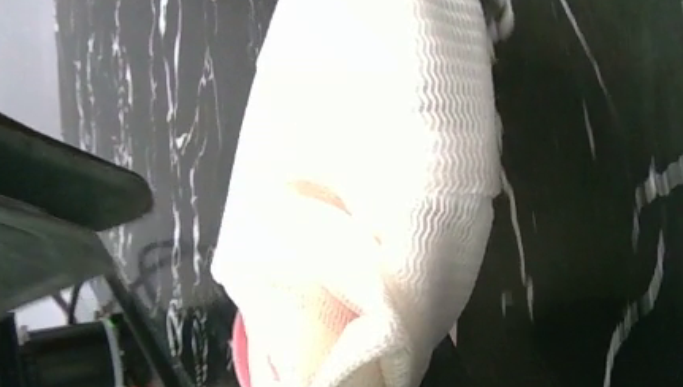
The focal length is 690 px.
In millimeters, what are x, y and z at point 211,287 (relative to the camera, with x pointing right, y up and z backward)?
(-60, -45, -334)

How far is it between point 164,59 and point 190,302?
0.412 feet

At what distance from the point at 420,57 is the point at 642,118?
0.131ft

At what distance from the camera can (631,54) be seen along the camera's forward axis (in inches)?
4.60

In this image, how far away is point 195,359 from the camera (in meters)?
0.367

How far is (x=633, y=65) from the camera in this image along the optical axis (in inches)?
4.60

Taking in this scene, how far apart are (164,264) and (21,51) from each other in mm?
375

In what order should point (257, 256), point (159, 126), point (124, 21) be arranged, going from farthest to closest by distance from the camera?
point (124, 21), point (159, 126), point (257, 256)

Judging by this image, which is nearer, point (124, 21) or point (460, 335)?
point (460, 335)

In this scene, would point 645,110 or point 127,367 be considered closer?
point 645,110

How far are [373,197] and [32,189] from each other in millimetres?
150

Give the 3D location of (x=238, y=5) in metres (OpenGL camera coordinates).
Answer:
(-0.038, 0.071, -0.279)

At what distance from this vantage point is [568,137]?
0.430 ft

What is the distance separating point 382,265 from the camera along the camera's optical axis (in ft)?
0.383

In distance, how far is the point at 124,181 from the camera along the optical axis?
0.769 feet

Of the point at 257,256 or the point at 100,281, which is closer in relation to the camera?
the point at 257,256

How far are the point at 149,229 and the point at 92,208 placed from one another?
197 millimetres

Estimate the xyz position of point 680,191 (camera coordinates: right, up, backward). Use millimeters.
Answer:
(57, 1, -109)

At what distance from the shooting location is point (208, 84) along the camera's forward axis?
1.036ft

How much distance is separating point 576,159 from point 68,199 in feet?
0.550

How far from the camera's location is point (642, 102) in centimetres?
11.5

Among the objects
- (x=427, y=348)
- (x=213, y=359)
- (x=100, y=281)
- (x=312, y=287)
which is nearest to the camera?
(x=427, y=348)

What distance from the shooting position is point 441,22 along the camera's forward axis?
11.9 centimetres
